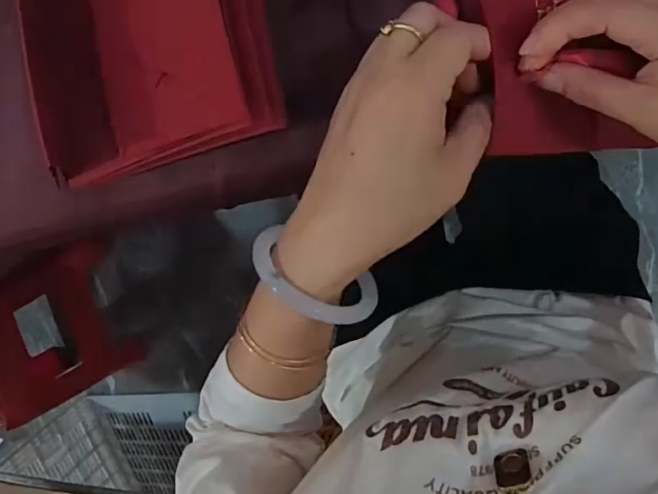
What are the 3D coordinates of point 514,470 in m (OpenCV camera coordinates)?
(0.090, 0.113, 0.230)

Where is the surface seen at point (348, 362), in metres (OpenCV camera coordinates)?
(0.018, 0.112, 0.497)

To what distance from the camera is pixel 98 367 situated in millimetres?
1375

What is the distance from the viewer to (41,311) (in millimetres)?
1348

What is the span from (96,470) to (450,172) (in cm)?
162.9

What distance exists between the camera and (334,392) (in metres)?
0.51

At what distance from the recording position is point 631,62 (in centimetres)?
20.0

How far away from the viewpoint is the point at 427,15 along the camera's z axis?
0.708ft

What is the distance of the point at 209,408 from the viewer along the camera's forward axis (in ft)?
1.08

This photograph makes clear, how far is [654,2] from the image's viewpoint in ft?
0.56

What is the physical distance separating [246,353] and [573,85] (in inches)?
8.80

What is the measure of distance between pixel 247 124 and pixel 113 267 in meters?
1.14

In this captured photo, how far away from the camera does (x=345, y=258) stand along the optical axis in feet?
0.73

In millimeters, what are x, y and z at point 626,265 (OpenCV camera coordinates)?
(340, 22, 523)

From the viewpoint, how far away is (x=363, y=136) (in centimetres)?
20.5
